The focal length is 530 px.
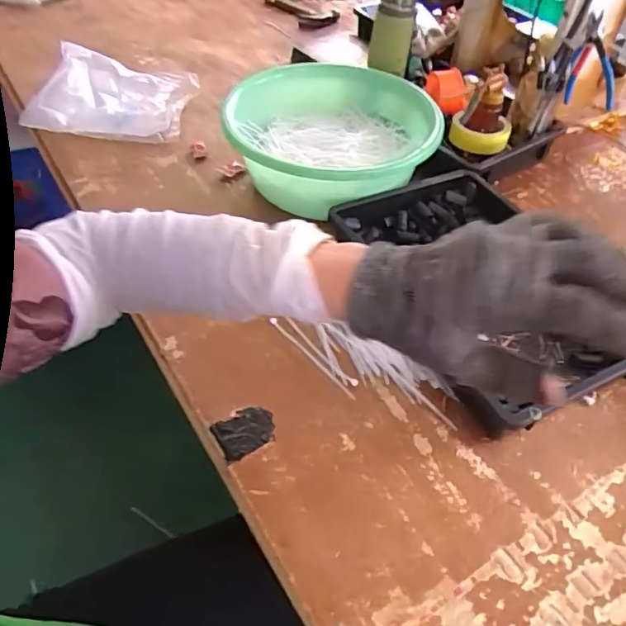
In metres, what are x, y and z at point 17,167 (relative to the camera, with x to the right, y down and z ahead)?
(-0.678, -0.335, 1.216)

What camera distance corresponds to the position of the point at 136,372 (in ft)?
3.70

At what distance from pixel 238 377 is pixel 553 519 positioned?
0.34m

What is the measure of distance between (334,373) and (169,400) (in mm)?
646

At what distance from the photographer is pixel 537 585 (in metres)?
0.46

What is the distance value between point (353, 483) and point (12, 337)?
1.089 ft

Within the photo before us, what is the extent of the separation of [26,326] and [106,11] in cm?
120.8

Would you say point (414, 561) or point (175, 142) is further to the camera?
point (175, 142)

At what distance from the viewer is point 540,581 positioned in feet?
1.51

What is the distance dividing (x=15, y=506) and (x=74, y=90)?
84.5cm

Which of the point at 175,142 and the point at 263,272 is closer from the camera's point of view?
the point at 263,272

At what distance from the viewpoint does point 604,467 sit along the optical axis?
534 mm

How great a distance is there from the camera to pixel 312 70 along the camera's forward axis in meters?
0.86

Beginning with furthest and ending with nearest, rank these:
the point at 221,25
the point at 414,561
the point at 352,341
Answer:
the point at 221,25 → the point at 352,341 → the point at 414,561

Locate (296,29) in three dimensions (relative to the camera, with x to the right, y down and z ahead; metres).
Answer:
(-0.038, -0.666, 1.244)

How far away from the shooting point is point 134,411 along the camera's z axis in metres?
1.15

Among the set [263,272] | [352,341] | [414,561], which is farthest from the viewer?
[352,341]

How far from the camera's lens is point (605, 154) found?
3.076 feet

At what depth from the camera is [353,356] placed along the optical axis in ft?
2.01

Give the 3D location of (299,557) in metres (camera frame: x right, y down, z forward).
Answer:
(-0.012, 0.214, 0.462)

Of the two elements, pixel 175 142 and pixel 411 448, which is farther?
pixel 175 142

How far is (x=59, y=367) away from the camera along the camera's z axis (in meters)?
1.13

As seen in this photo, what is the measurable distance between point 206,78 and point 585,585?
104.1 centimetres
